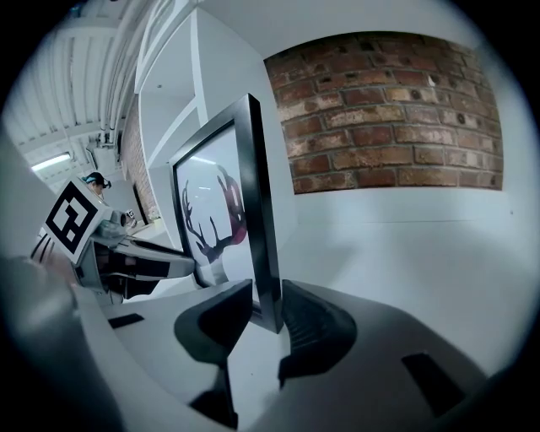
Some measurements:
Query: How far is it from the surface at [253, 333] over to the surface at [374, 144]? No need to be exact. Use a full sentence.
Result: The surface at [253, 333] and the surface at [374, 144] are 18 in apart.
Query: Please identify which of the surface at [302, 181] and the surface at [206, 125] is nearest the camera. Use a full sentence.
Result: Between the surface at [302, 181] and the surface at [206, 125], the one more in the foreground is the surface at [206, 125].
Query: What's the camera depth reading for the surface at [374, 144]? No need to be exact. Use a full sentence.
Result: The camera is separated from the surface at [374, 144] by 10 in.
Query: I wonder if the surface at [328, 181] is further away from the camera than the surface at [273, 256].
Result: yes
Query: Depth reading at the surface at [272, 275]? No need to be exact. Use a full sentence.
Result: Along the camera's viewing axis, the surface at [272, 275] is 4 in out.
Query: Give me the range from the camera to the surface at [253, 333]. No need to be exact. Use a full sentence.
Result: The range from the camera to the surface at [253, 333] is 4 in.
